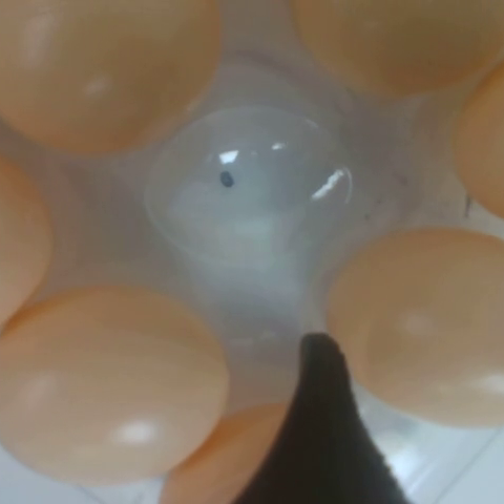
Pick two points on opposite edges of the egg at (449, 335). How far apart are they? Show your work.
Physical size ≈ 4.1 cm
Opposite edges: (449, 228), (449, 424)
Apparent size = 424 - 228 = 196 px
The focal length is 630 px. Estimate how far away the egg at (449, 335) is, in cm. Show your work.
Distance from the camera = focal length * physical size / apparent size = 630 * 4.1 / 196 = 13.2 cm
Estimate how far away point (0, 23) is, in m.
0.115
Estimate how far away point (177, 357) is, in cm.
13.1
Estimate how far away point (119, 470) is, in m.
0.130
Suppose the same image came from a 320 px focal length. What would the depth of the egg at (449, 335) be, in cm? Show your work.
Distance from the camera = focal length * physical size / apparent size = 320 * 4.1 / 196 = 6.7 cm
